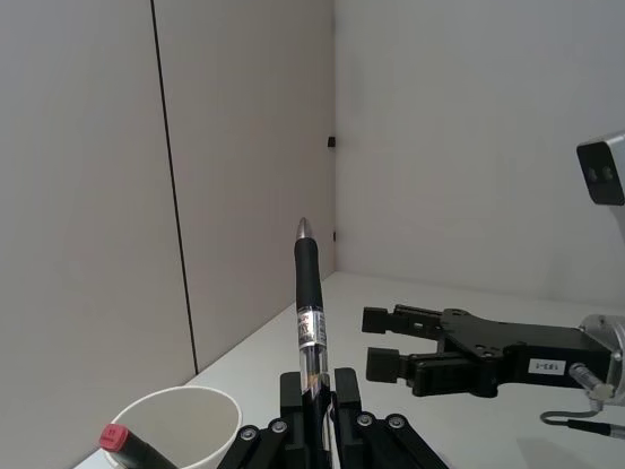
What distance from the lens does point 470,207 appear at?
2.455 ft

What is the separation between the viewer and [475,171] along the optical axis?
2.390 feet

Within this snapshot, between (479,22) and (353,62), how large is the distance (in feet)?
0.674

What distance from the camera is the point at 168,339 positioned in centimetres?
50.5

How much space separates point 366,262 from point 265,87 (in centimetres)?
39.4

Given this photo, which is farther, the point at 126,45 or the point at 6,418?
the point at 126,45

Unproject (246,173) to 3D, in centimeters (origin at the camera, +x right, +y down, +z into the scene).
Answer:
(-8.9, -8.3, 60.4)

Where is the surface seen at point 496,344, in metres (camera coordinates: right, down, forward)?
(0.114, 0.068, 0.276)

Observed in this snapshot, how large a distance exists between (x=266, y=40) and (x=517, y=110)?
0.387 meters

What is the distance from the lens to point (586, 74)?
0.626 metres

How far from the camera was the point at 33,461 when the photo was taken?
37.6 centimetres

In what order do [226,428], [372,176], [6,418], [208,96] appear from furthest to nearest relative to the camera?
[372,176] → [208,96] → [6,418] → [226,428]

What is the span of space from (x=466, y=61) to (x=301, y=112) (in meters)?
0.265

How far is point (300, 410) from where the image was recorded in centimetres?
15.4

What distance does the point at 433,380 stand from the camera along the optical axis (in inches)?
9.96

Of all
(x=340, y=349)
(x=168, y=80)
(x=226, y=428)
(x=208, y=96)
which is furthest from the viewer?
(x=340, y=349)

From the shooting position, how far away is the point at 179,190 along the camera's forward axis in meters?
0.497

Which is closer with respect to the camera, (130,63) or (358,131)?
(130,63)

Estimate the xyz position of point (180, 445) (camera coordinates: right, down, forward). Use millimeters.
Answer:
(-101, 162, 335)

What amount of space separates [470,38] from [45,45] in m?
0.576

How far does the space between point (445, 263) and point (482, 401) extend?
0.308 m

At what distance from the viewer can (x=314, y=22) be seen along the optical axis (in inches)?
27.79

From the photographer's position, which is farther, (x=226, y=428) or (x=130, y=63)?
(x=130, y=63)
